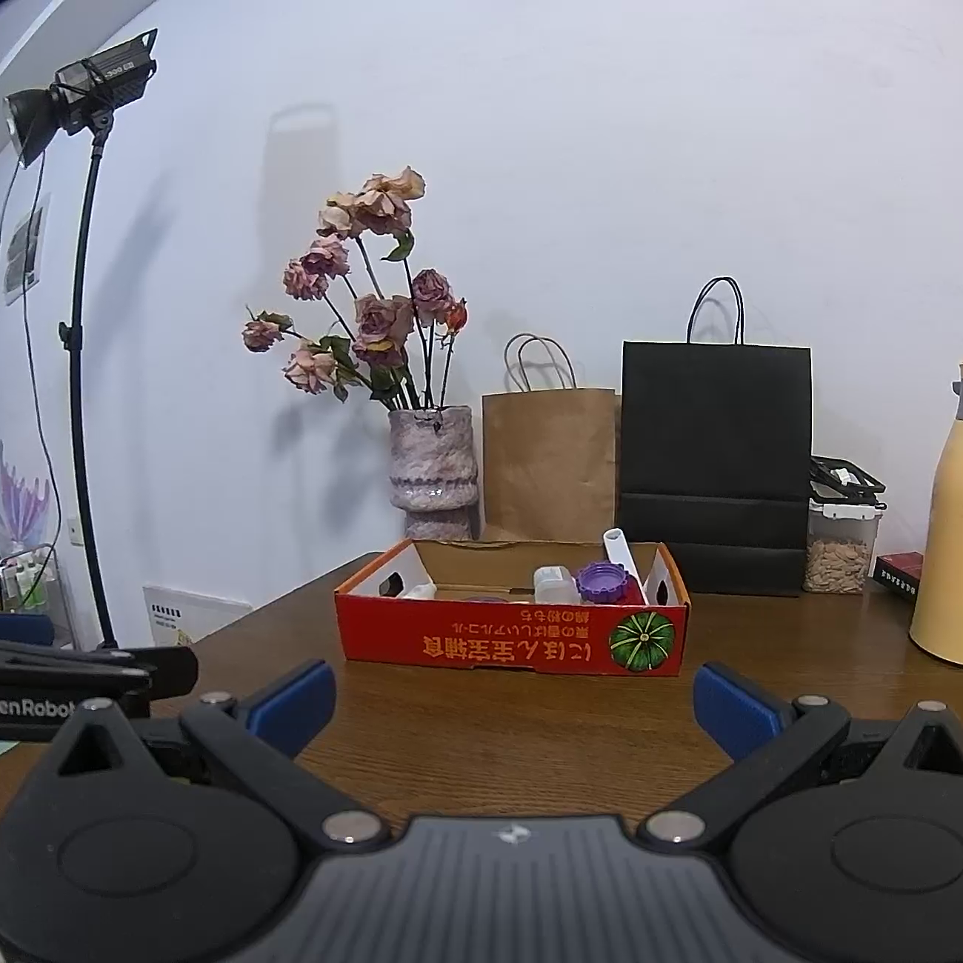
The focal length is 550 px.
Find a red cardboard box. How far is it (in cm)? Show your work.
Position in the image: (635, 636)
Opposite edges: (335, 604), (688, 610)
Apparent size = sqrt((688 - 335)^2 + (610 - 604)^2) = 353 px
Real size: about 32.4 cm
Distance = focal length * real size / apparent size = 550 * 32.4 / 353 = 50.5 cm
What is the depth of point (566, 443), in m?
0.765
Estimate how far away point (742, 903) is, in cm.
4.3
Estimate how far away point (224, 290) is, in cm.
95.0
